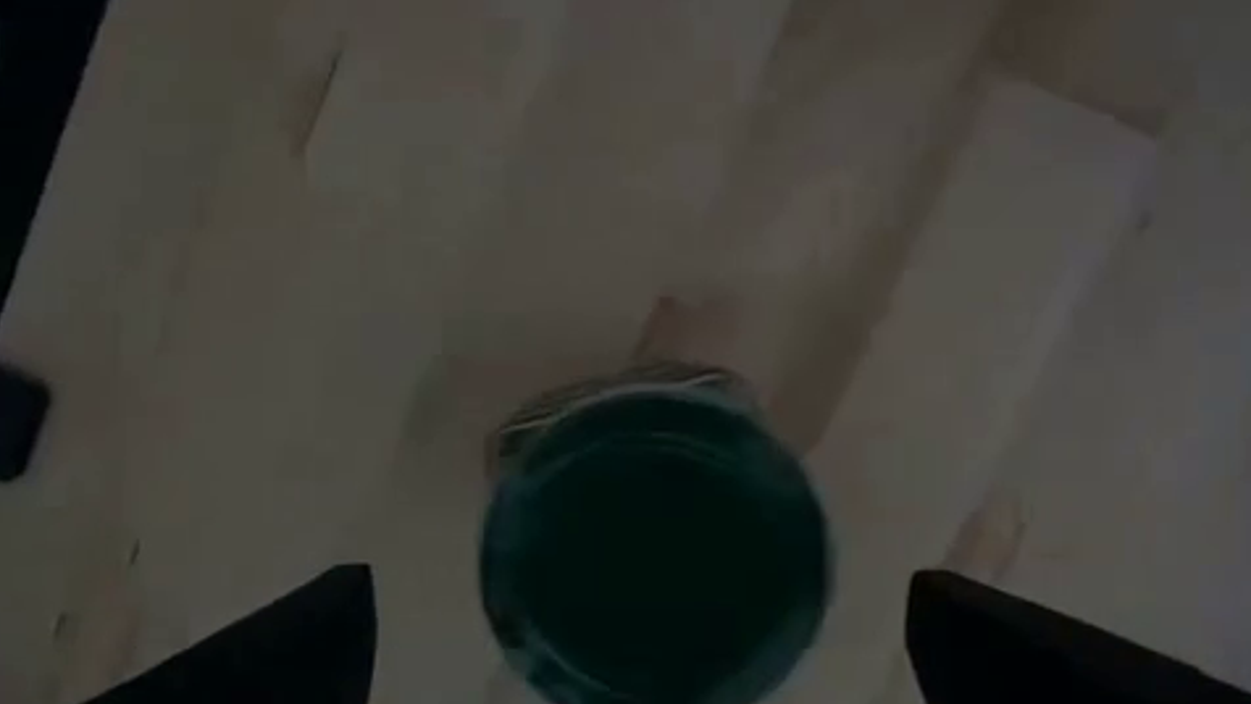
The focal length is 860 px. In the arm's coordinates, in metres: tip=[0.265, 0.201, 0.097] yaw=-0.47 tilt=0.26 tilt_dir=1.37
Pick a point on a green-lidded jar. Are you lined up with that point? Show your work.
Green-lidded jar: at (653, 542)
Where the gripper would land: (660, 601)
Gap right in the picture ≈ -0.002 m
Gap up in the picture ≈ 0.008 m
Picture right, in the arm's axes = (cos(yaw), sin(yaw)) = (cos(-0.47), sin(-0.47)) = (0.892, -0.453)
Picture up, in the arm's axes = (-sin(yaw), cos(yaw)) = (0.453, 0.892)
Move = gap right × picture right + gap up × picture up = -0.002 × (0.892, -0.453) + 0.008 × (0.453, 0.892) = (0.002, 0.008) m
Target = tip + move = (0.265, 0.201) + (0.002, 0.008) = (0.267, 0.209) m
Distance to move = √(0.002² + 0.008²) = 0.008 m
Lined up (within 0.02 m)? 0.008 < 0.02, so yes
